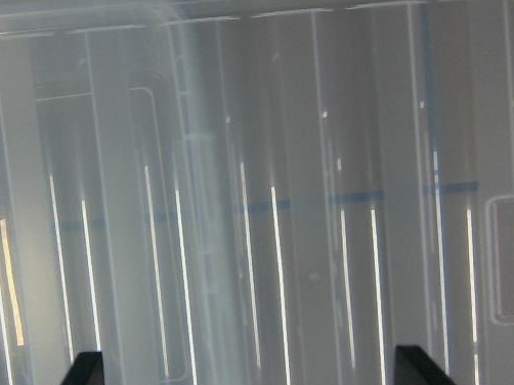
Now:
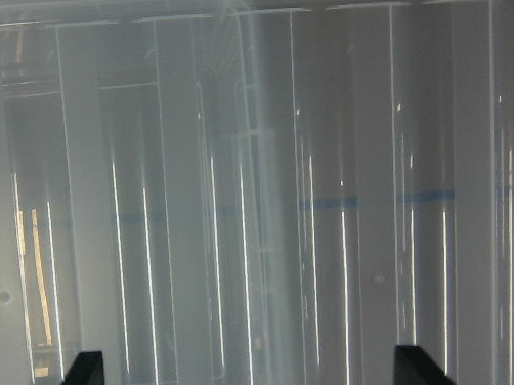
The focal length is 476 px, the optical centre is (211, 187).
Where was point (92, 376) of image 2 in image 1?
on the gripper
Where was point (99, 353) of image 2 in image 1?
on the gripper
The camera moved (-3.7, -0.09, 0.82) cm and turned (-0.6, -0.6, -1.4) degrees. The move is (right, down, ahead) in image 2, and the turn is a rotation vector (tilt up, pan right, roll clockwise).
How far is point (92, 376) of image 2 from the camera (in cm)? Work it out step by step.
Same point in image 1: it moves with the camera, so can't triangulate
Depth ≈ 13.1 cm
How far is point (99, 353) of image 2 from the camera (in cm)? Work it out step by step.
Same point in image 1: it moves with the camera, so can't triangulate
Depth ≈ 14.4 cm
